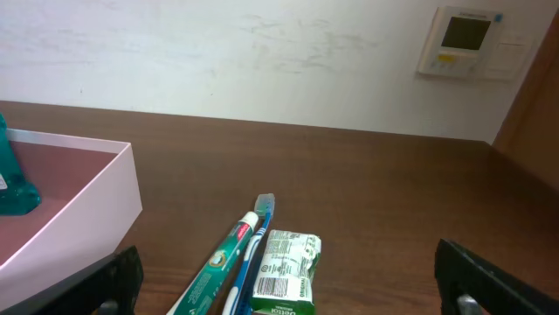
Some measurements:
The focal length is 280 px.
how much to nudge the hand left or right for the blue bottle
A rough figure will do.
=> 28 cm to the left or so.
Should the jaws be shifted right to match up with the toothbrush near (265, 205)?
=> no
Need depth of the blue bottle from the camera. A rough figure will do.
=> Approximately 31 cm.
I want to know how far the green packet is from the camera. A rough figure will do.
=> 24 cm, roughly.
